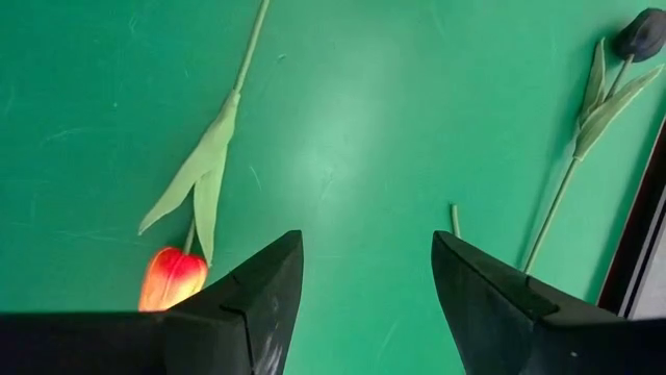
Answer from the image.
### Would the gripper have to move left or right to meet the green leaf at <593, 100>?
Right.

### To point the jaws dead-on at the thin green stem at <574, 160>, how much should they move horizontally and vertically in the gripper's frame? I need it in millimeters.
Right 202 millimeters / down 26 millimeters.

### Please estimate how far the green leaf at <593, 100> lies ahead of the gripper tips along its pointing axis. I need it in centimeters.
21.6 centimeters.

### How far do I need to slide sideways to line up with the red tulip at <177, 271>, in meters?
Left 0.105 meters.

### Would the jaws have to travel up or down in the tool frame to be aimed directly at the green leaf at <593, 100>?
Up.

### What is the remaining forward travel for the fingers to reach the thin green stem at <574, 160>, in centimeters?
19.5 centimeters.

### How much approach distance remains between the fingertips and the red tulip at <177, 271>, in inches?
2.8 inches.

